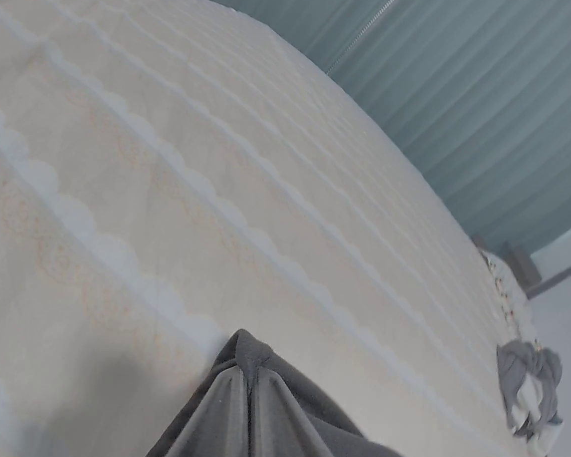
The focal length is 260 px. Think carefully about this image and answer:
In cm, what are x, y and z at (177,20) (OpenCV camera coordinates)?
(-16.7, -35.3, 34.2)

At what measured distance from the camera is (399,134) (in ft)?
4.529

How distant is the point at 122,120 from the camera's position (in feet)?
0.485

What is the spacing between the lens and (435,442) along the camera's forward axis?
0.603 ft

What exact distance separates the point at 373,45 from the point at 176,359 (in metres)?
1.561

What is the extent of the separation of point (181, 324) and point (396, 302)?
228mm

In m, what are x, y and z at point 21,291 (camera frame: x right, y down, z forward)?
(-0.100, 0.023, 0.066)

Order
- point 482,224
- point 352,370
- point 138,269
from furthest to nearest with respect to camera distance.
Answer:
point 482,224, point 352,370, point 138,269

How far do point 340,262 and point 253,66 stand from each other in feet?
1.226

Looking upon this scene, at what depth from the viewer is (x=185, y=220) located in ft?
0.465

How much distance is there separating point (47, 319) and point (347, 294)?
199 millimetres

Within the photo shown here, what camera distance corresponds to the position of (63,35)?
0.495 ft

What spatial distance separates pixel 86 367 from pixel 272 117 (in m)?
0.314

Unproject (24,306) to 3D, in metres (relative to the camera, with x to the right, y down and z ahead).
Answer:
(-0.097, 0.029, 0.065)

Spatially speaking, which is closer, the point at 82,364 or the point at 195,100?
the point at 82,364

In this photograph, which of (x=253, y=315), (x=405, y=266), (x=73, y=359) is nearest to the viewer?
(x=73, y=359)

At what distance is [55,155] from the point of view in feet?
0.339

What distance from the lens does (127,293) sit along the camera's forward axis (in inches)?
3.86

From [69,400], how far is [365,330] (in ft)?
0.648

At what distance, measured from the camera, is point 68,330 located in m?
0.073

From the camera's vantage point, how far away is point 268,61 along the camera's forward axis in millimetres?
497

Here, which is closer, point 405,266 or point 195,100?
point 195,100

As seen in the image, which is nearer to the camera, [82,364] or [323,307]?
[82,364]
